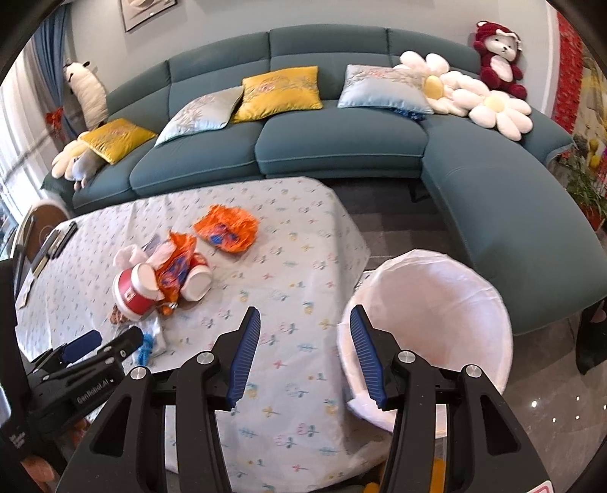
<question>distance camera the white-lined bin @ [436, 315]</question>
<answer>about 37.9 cm</answer>
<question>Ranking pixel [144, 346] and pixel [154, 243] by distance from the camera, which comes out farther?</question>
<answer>pixel [154, 243]</answer>
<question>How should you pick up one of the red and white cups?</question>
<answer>Grip it gently around its sides so it doesn't get crushed, and keep it steady in case something is left inside.</answer>
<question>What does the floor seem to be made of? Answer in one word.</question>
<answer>Tile</answer>
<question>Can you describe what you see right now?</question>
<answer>I see a living room with a cushioned sofa, a cloth-covered table holding cups and crumpled wrappers, and a lined bin beside it, with gripper jaws in the foreground.</answer>
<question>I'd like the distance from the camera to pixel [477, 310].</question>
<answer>about 29.1 cm</answer>
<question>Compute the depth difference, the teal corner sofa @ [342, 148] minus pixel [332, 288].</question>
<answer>about 50.3 cm</answer>
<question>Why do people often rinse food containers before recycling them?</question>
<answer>Rinsing removes leftover food that could cause smells, attract pests or spoil other recyclables.</answer>
